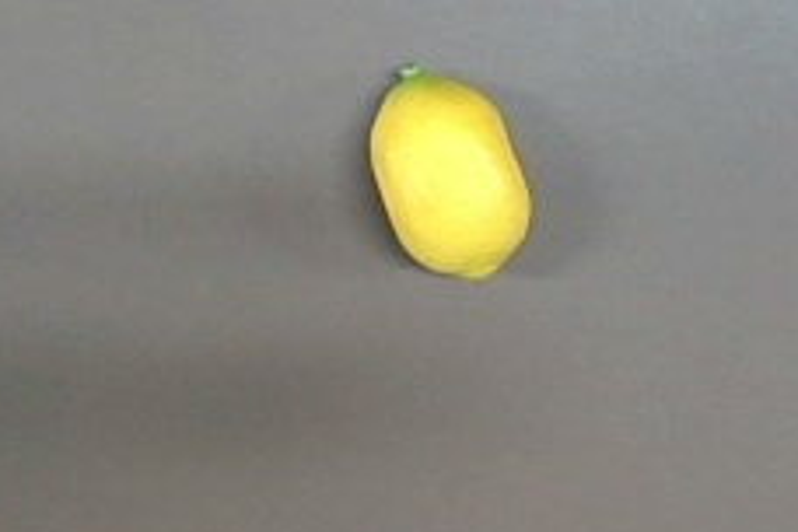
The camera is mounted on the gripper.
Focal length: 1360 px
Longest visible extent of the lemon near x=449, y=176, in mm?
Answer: 92 mm
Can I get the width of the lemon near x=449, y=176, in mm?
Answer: 55 mm
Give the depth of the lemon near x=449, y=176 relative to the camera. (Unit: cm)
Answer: 54.0 cm
